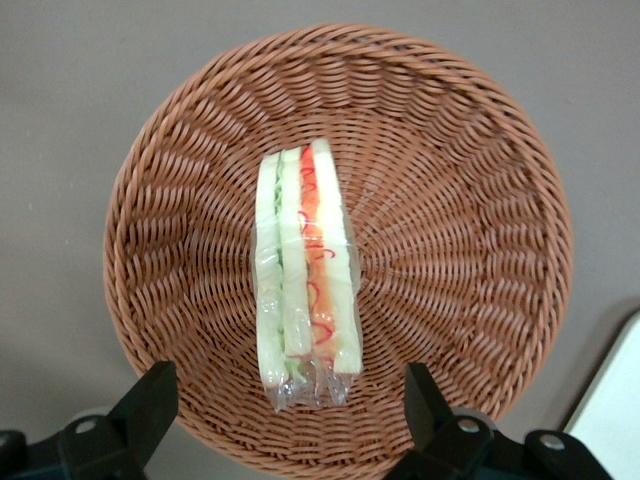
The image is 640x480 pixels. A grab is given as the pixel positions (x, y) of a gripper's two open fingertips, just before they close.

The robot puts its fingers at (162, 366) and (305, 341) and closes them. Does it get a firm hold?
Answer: No

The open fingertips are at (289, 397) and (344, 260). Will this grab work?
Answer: No

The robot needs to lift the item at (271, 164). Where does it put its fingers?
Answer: [[234, 310], [383, 287]]

